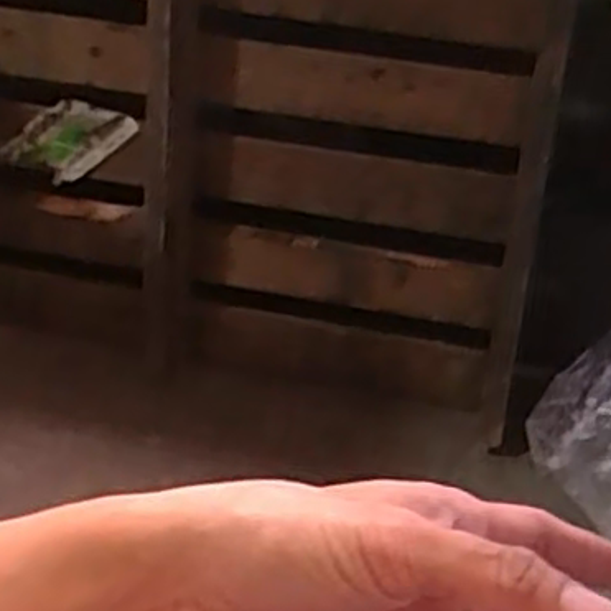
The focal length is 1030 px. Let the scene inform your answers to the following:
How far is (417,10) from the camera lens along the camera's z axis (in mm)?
1262

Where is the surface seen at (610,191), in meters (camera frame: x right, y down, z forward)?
(0.426, -0.159, 1.420)

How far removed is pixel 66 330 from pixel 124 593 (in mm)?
1315

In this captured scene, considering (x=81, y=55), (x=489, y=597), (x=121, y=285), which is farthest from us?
(x=121, y=285)

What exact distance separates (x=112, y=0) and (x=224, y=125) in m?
0.212

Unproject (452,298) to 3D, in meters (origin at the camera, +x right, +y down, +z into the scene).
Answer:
(0.202, -0.009, 1.411)

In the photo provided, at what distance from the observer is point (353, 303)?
57.52 inches

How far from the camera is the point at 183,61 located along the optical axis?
1356 millimetres

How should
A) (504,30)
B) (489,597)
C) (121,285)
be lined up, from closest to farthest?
(489,597) → (504,30) → (121,285)

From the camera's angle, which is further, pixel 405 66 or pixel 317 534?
pixel 405 66

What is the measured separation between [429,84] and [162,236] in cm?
43.7

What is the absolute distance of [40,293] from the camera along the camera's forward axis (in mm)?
1543

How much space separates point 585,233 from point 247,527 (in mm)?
1250

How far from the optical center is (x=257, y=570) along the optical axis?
26.2 cm

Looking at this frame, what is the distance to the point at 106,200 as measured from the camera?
146.4cm

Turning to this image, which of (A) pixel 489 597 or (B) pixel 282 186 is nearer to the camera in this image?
(A) pixel 489 597

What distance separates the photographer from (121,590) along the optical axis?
0.884 ft

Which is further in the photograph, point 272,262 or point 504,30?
point 272,262

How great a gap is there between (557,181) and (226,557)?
4.225ft

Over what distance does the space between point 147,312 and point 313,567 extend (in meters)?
1.291

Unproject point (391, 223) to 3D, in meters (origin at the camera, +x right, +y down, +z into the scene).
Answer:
(0.115, -0.111, 1.380)

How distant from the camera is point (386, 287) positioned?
56.41 inches

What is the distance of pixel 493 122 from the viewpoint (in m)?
1.303
